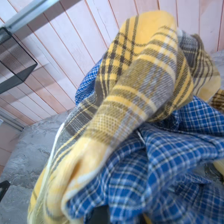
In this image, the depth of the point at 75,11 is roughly 16.0 inches.
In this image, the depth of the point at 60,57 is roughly 20.3 inches.
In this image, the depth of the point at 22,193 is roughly 19.5 inches.
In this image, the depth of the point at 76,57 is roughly 20.2 inches.
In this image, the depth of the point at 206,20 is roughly 16.0 inches.
